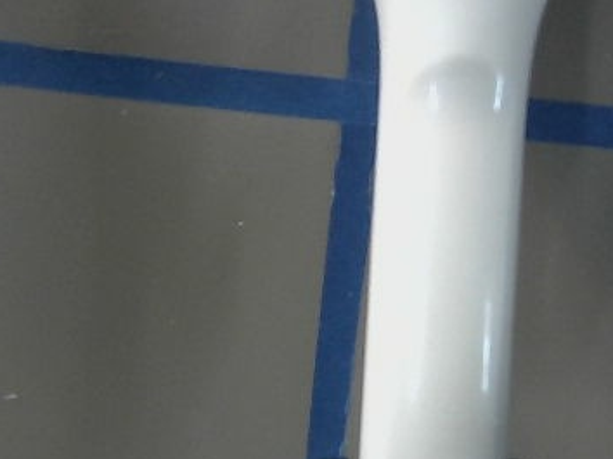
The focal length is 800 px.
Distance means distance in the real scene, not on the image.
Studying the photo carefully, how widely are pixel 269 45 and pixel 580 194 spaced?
0.081m

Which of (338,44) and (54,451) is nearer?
(338,44)

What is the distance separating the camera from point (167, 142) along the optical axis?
18.7cm

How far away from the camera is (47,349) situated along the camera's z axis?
21.0 cm

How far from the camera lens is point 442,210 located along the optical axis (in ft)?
0.412

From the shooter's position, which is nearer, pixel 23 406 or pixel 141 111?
pixel 141 111

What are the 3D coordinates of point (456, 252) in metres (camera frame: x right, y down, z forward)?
(0.024, 0.004, 0.126)

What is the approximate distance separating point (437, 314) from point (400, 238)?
0.044 feet

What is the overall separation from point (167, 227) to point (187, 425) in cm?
5.7

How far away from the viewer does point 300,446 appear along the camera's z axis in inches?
8.55

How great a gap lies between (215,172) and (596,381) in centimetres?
11.2

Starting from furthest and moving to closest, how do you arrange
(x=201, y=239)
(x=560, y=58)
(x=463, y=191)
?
(x=201, y=239) > (x=560, y=58) > (x=463, y=191)

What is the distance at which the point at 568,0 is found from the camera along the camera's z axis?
0.170 m

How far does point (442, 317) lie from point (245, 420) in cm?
10.3

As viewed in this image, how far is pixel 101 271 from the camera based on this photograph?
0.658ft

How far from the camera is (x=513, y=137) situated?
0.127 metres

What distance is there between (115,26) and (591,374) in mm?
144

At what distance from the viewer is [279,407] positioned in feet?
0.699

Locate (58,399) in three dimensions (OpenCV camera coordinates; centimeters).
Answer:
(-6.5, 4.4, 21.5)

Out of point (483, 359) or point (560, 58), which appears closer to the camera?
point (483, 359)

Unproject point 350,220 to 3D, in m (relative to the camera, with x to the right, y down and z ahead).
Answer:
(0.011, -0.002, 0.192)

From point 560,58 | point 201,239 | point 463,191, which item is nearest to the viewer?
point 463,191

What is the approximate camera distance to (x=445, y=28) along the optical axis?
0.124 m
